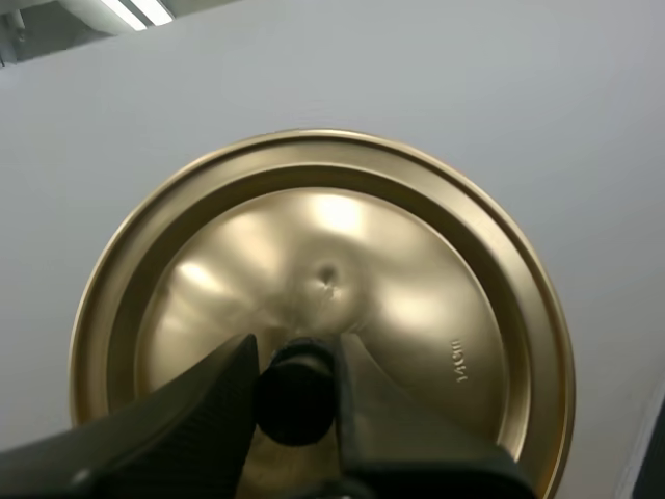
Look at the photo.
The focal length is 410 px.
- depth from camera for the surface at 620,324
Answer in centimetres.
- 29.2 cm
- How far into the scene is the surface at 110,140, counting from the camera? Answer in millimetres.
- 372 mm
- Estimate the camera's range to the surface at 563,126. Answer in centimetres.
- 31.9 cm
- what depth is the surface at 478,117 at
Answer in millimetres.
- 330 mm
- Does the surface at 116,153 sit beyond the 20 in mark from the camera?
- no
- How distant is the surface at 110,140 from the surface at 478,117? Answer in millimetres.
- 329 mm
